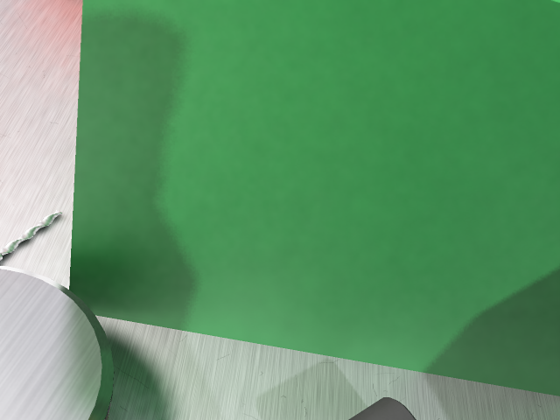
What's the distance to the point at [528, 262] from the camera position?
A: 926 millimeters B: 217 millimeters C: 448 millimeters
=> B
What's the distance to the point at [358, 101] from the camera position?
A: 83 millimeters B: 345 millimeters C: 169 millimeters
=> C
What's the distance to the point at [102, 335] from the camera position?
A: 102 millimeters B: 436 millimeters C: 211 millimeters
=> C
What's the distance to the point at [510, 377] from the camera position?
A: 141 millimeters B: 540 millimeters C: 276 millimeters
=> C
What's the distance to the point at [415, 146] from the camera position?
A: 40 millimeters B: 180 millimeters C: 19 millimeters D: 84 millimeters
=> B
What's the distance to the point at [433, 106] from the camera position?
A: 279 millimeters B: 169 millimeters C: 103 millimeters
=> B
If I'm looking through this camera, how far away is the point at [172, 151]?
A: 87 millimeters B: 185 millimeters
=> B
